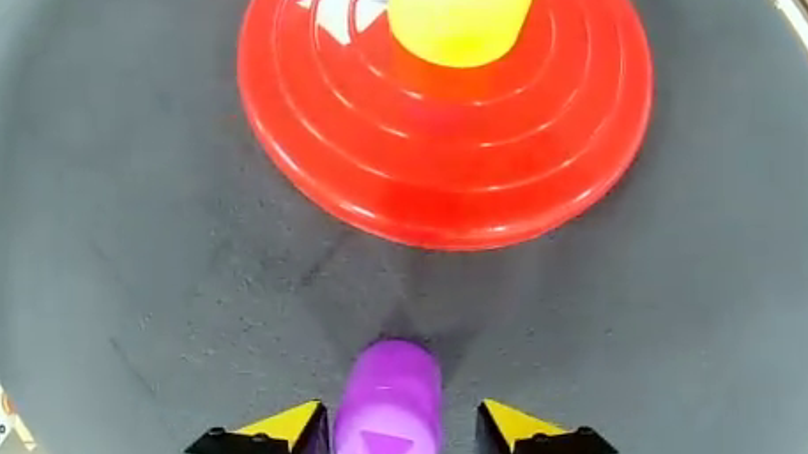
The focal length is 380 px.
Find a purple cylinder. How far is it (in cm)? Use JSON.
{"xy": [386, 393], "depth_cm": 10.5}
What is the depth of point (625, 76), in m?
0.113
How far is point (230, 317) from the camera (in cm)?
14.7
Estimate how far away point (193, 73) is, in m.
0.136
